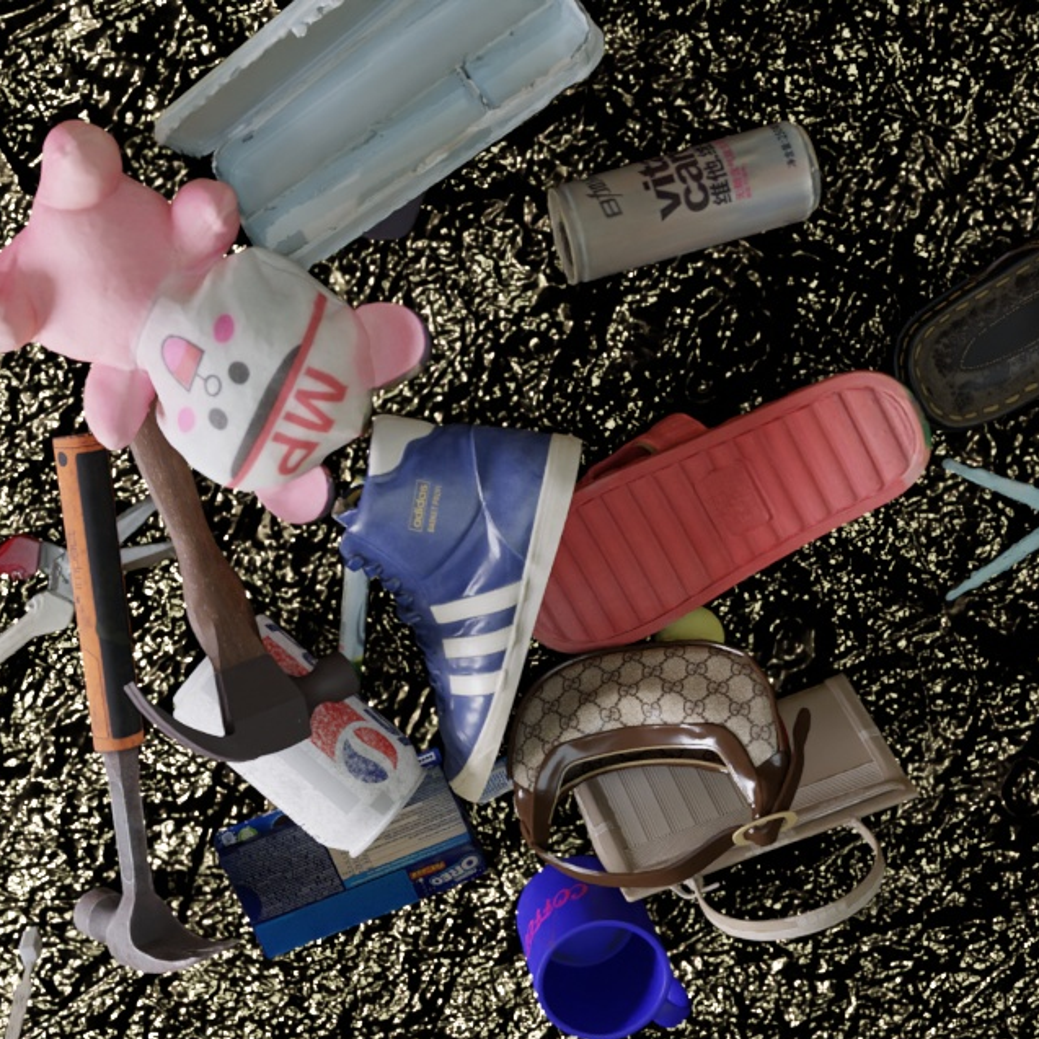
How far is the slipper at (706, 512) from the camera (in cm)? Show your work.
Edges: (532, 635), (920, 416)
Physical size across the line of sight ≈ 25.2 cm
Size in pixels = √((920 − 532)² + (635 − 416)²) = 446 px
Focal length ≈ 1500 px
Depth = focal length × physical size ÷ size in pixels = 1500 × 25.2 ÷ 446 = 84.8 cm
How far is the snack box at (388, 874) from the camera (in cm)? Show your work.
Edges: (233, 891), (463, 803)
Physical size across the line of sight ≈ 15.1 cm
Size in pixels = √((463 − 233)² + (891 − 803)²) = 246 px
Depth = focal length × physical size ÷ size in pixels = 1500 × 15.1 ÷ 246 = 92.1 cm
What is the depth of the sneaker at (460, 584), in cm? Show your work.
Edges: (552, 433), (465, 799)
Physical size across the line of sight ≈ 21.0 cm
Size in pixels = √((552 − 465)² + (799 − 433)²) = 376 px
Depth = focal length × physical size ÷ size in pixels = 1500 × 21.0 ÷ 376 = 83.8 cm
